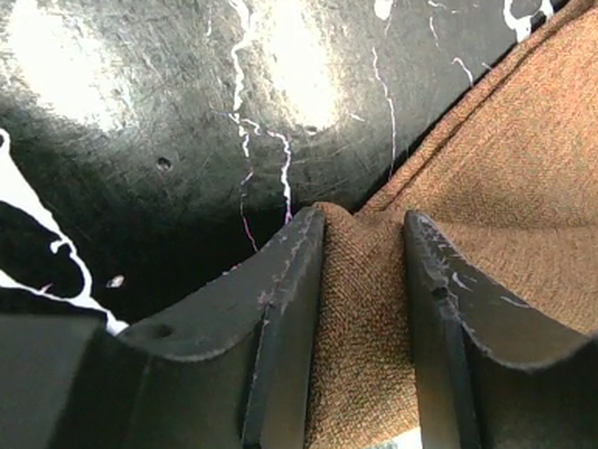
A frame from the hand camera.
- From the tips of the fingers, how far is it to the napkin seen at (555,171)?
- around 3.7 inches
